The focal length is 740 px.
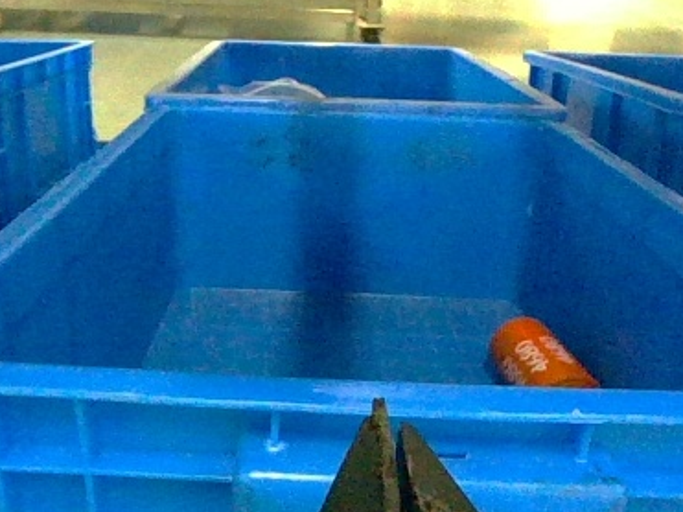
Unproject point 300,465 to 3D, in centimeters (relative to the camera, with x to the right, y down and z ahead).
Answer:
(-1.1, 5.5, 19.2)

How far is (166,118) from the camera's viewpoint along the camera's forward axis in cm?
56.2

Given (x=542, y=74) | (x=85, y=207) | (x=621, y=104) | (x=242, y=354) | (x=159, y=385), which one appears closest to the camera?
(x=159, y=385)

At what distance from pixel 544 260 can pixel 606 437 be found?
1.245 ft

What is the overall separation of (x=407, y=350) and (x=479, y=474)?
35.4cm

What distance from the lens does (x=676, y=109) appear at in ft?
2.079

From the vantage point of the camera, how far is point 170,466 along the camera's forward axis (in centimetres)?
19.8

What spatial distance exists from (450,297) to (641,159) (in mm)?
234

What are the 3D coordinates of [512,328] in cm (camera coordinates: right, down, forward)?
(11.5, 5.0, 50.9)

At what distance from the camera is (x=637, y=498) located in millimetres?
212

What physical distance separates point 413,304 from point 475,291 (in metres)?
0.058

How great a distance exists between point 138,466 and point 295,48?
88.7 centimetres

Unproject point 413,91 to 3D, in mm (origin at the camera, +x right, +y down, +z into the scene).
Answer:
(99, -230, 1046)

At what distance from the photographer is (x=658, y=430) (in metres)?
0.203

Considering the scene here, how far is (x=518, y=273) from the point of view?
2.052 ft

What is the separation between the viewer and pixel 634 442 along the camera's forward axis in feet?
0.670

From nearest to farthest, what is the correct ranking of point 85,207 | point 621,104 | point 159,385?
point 159,385, point 85,207, point 621,104

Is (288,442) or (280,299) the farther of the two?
(280,299)

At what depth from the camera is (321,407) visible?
18.8 centimetres

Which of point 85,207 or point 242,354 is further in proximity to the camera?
point 242,354

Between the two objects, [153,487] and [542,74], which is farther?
[542,74]

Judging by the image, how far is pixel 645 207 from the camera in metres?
0.412

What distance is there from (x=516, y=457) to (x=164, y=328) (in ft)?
1.310
